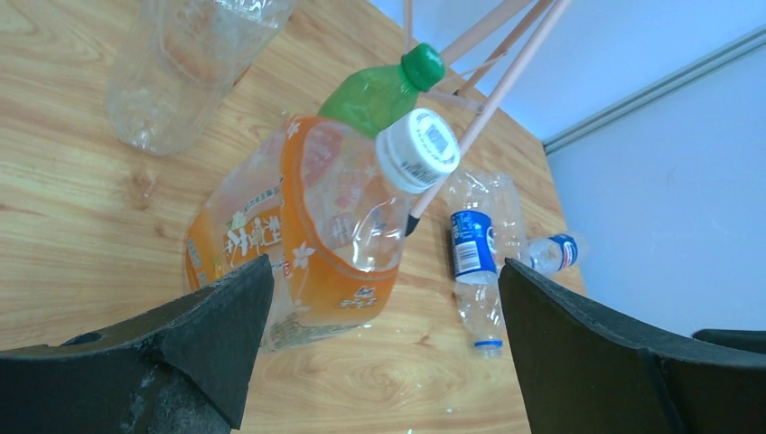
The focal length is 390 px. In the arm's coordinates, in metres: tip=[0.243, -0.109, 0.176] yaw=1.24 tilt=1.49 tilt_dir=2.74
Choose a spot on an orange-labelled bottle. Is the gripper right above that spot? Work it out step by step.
Orange-labelled bottle: pixel (317, 234)
Where the gripper would land: (340, 288)
Offset right in the picture ~ -0.017 m
Offset up in the picture ~ 0.019 m
Picture right, in the arm's axes = (cos(yaw), sin(yaw)) = (cos(1.24), sin(1.24)) = (0.325, 0.946)
Picture up, in the arm's axes = (-sin(yaw), cos(yaw)) = (-0.946, 0.325)
Move = offset right * picture right + offset up * picture up = -0.017 * (0.325, 0.946) + 0.019 * (-0.946, 0.325) = (-0.023, -0.010) m
Goal = tip + move = (0.243, -0.109) + (-0.023, -0.010) = (0.220, -0.119) m
Distance to move = sqrt((-0.023)**2 + (-0.010)**2) = 0.025 m
Lined up (within 0.02 m)? 0.025 >= 0.02, so no
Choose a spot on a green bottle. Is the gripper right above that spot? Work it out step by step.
Green bottle: pixel (375, 94)
Where the gripper would land: (340, 288)
Offset right in the picture ~ 0.034 m
Offset up in the picture ~ 0.173 m
Picture right, in the arm's axes = (cos(yaw), sin(yaw)) = (cos(1.24), sin(1.24)) = (0.325, 0.946)
Picture up, in the arm's axes = (-sin(yaw), cos(yaw)) = (-0.946, 0.325)
Move = offset right * picture right + offset up * picture up = 0.034 * (0.325, 0.946) + 0.173 * (-0.946, 0.325) = (-0.153, 0.088) m
Goal = tip + move = (0.243, -0.109) + (-0.153, 0.088) = (0.090, -0.021) m
Distance to move = sqrt((-0.153)**2 + 0.088**2) = 0.177 m
Lined up (within 0.02 m)? 0.177 >= 0.02, so no
